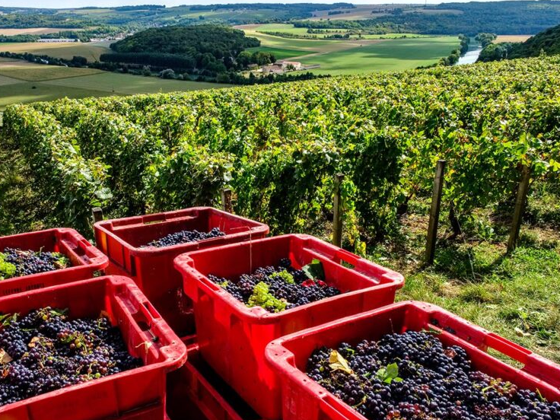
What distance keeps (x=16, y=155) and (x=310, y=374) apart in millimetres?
19274

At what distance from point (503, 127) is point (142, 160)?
239 inches

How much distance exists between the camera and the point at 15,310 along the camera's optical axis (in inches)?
110

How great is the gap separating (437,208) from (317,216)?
2.23 m

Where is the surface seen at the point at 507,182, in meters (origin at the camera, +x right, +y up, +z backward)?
(3.40, 0.42, -7.62)

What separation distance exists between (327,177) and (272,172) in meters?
0.77

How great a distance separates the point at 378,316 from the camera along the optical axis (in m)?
2.73

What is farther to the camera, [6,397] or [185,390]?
[185,390]

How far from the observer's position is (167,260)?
3.58 m

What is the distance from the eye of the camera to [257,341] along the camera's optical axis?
2.60 metres

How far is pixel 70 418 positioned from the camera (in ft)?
6.58

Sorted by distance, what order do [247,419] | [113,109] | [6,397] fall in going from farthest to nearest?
[113,109]
[247,419]
[6,397]

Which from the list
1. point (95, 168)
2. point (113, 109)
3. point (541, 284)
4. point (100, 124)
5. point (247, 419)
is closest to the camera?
point (247, 419)

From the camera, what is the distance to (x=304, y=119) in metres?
11.5

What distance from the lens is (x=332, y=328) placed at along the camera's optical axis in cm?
252

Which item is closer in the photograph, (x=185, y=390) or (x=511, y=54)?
(x=185, y=390)

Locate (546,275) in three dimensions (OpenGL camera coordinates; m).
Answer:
(3.39, -0.84, -6.51)

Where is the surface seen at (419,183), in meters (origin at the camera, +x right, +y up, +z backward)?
(2.30, 0.44, -8.27)

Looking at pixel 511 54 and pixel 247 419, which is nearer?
pixel 247 419

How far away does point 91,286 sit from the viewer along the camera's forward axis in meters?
3.00

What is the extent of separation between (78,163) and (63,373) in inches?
227

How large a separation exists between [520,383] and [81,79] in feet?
203

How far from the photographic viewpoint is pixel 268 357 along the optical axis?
2.23m
